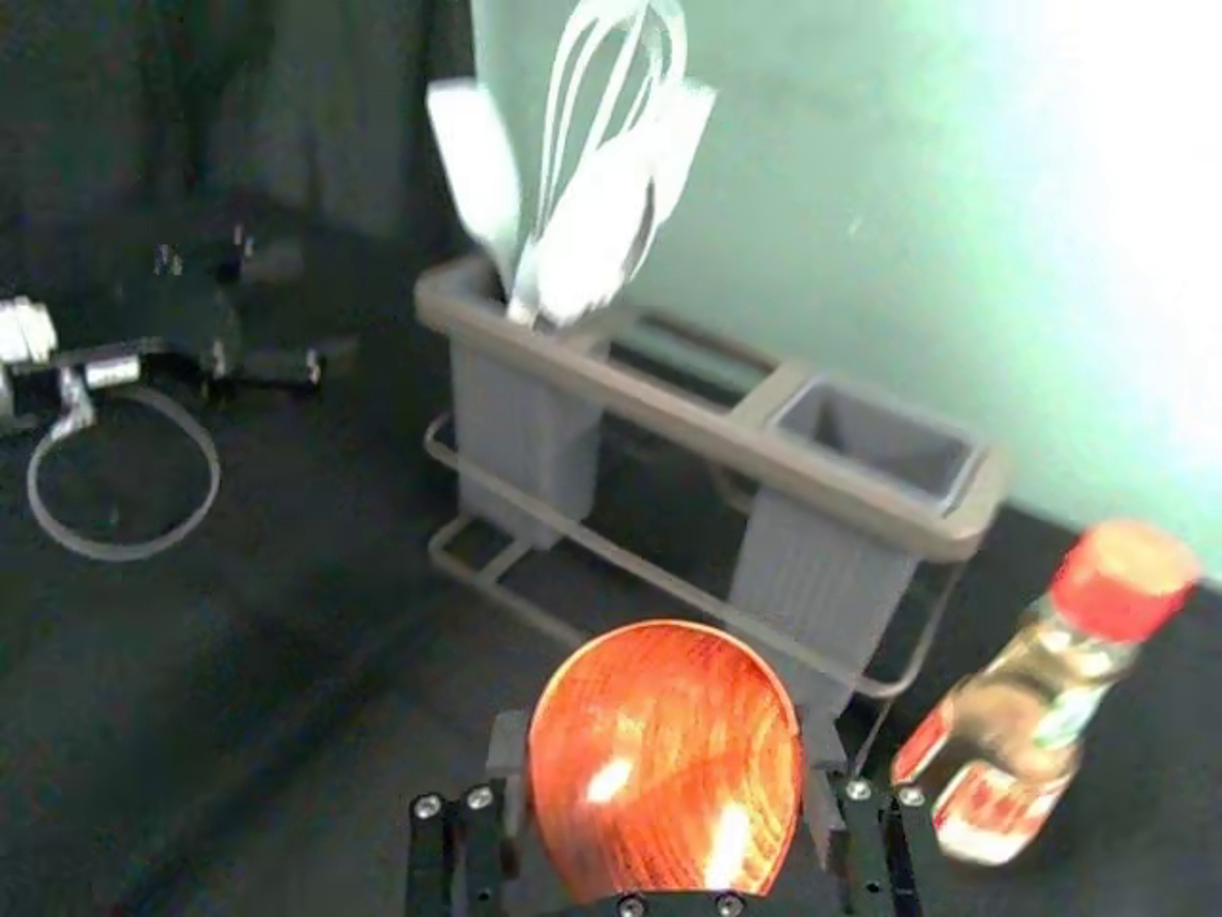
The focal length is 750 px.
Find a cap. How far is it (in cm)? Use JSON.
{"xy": [1127, 577], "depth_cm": 22.0}
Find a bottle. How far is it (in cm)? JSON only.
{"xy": [995, 755], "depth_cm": 27.2}
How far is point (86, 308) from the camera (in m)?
0.353
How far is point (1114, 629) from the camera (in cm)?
22.9
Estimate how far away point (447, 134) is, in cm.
29.7
